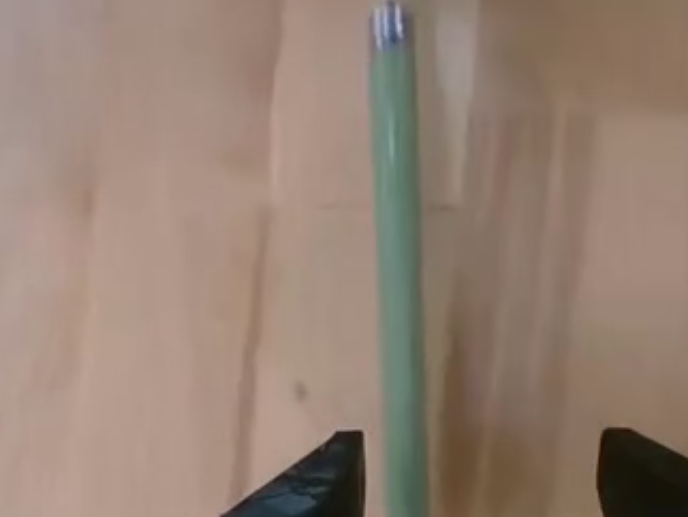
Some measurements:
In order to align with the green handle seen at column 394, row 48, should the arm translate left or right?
left

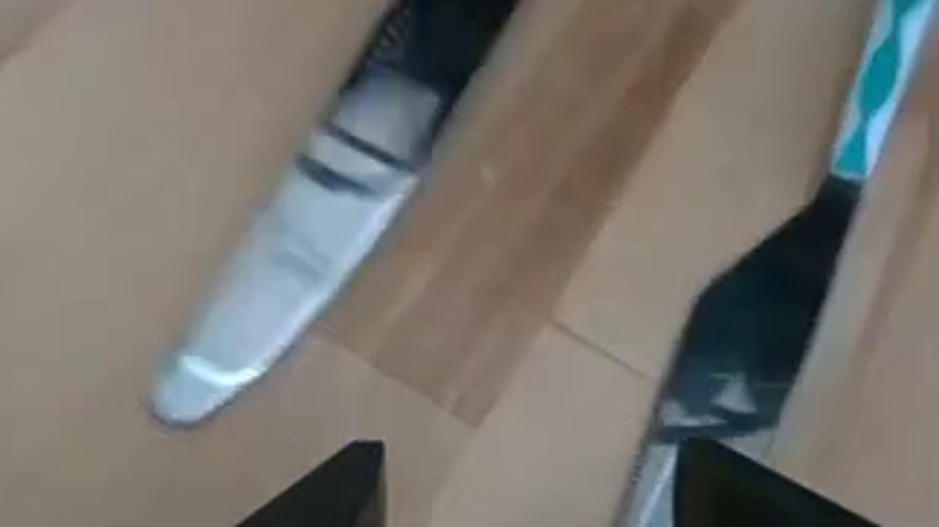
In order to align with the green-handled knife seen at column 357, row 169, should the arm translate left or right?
left

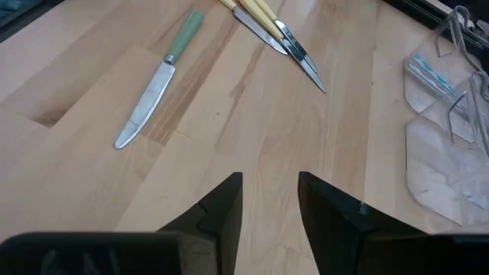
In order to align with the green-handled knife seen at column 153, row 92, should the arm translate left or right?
left

